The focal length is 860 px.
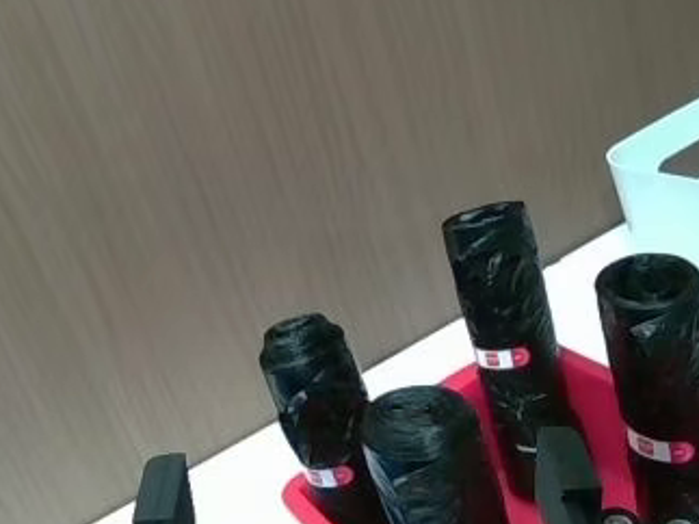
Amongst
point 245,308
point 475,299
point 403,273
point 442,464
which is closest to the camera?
point 442,464

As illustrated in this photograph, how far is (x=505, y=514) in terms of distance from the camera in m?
0.332

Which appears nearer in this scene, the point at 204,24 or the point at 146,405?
the point at 204,24

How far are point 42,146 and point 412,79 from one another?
0.867ft

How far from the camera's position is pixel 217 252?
0.582 meters

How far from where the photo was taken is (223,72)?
551 millimetres

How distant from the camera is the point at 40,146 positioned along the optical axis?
50.9 cm

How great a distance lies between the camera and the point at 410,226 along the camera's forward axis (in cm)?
65.0

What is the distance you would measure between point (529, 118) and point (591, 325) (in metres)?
0.169

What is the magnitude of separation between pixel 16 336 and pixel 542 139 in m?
0.421

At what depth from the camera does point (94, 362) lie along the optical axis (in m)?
0.561

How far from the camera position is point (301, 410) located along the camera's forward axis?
39.5 cm

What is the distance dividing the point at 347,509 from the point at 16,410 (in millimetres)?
246

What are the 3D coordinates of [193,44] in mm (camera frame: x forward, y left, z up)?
(537, 100, 140)

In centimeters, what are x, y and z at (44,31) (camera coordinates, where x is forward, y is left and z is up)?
(49.4, 18.2, 13.7)

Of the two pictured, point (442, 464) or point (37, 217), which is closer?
point (442, 464)

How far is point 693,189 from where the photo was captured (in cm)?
52.6

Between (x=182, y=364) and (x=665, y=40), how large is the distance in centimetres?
48.1

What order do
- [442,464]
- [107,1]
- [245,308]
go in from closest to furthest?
[442,464]
[107,1]
[245,308]

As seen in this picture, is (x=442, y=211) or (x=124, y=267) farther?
(x=442, y=211)

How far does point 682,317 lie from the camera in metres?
0.335

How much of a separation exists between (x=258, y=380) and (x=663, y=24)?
0.447 m

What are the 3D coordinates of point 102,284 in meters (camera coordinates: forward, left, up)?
(0.551, 0.160, -0.014)
